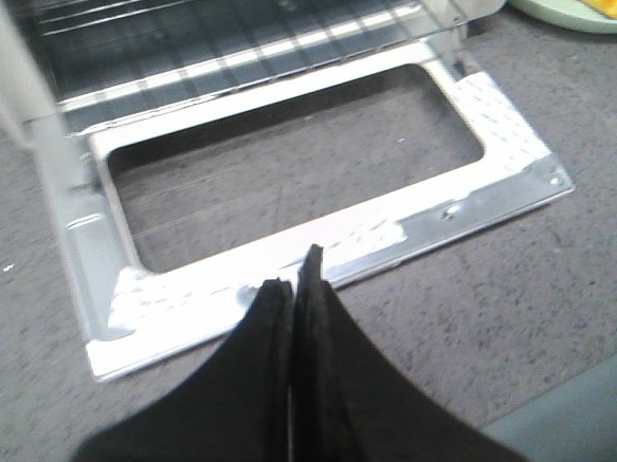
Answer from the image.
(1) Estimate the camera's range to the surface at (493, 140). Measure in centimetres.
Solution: roughly 32.4 cm
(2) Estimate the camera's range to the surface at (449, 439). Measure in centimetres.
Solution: roughly 6.3 cm
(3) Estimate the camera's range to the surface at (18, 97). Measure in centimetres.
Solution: roughly 28.0 cm
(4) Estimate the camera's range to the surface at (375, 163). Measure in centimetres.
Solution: roughly 35.4 cm
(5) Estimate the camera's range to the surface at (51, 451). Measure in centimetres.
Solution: roughly 25.8 cm
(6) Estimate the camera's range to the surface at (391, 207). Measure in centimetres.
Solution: roughly 29.7 cm
